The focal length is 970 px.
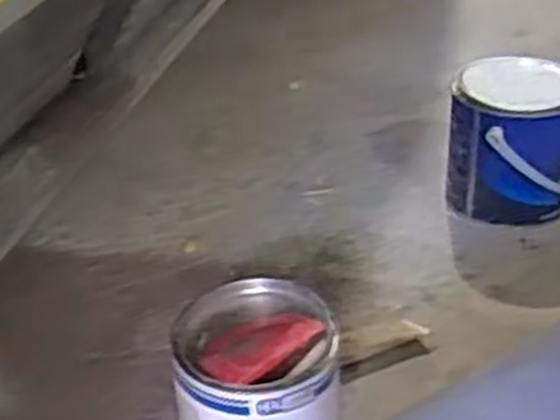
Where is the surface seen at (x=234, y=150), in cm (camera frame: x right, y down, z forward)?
(-6.3, -8.2, 134.5)

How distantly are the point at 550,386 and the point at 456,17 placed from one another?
1297 mm

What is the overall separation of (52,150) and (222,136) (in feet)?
2.38

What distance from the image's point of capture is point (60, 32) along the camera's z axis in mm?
613

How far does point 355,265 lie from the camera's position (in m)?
1.10

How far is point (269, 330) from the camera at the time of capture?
878 mm

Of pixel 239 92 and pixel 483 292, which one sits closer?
pixel 483 292

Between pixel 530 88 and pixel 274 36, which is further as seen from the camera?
pixel 274 36

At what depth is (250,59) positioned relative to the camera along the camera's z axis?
1604 millimetres

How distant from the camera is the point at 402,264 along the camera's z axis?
1.10 meters

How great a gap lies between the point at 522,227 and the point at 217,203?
371mm

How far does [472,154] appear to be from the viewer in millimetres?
1129

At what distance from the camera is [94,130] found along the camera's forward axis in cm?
70.2

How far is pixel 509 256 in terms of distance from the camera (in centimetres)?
110.8

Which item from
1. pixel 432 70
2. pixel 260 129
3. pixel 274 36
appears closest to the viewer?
pixel 260 129

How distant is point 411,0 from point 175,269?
0.92m

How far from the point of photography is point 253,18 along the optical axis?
174.8 cm

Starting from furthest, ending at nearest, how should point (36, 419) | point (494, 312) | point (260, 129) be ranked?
point (260, 129)
point (494, 312)
point (36, 419)

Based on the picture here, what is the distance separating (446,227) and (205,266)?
0.945 ft

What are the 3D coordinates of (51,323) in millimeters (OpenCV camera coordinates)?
(-245, 123, 1029)

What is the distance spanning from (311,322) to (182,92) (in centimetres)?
67.2

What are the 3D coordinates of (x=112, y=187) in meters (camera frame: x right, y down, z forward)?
(-0.220, -0.029, 1.264)

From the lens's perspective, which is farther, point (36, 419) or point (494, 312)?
point (494, 312)
